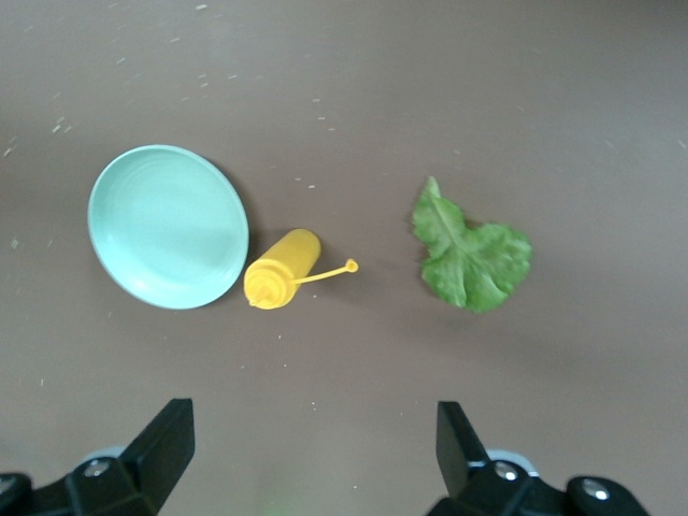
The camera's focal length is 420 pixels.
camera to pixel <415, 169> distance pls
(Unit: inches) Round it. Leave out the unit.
19
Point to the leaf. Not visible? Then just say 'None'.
<473, 259>
